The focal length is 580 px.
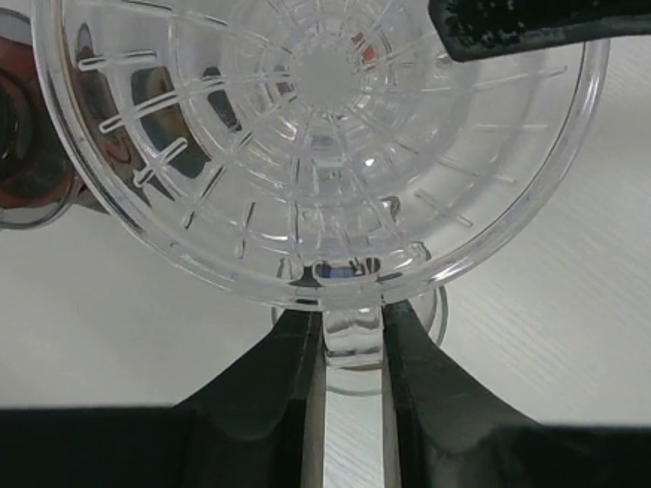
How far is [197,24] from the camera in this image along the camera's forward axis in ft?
0.438

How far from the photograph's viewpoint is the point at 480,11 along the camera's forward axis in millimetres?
86

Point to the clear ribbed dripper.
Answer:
(315, 70)

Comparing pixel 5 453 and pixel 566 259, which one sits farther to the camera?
pixel 566 259

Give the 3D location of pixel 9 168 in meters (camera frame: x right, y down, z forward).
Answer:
(-0.130, -0.031, 0.243)

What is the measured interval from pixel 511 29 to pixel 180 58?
78 millimetres

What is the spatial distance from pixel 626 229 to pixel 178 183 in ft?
1.027

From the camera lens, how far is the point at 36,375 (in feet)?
1.318

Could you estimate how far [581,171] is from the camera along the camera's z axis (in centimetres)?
35.0

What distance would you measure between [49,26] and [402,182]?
79 millimetres

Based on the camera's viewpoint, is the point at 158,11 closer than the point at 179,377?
Yes

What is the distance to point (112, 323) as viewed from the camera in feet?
1.287

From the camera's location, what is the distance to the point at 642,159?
1.133 ft

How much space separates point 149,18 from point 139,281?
0.938ft

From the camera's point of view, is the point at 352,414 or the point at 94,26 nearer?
the point at 94,26

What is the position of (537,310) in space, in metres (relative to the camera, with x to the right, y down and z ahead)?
(0.133, 0.042, 0.361)

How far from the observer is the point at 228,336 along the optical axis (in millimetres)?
384

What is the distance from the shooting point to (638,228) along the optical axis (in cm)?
34.9
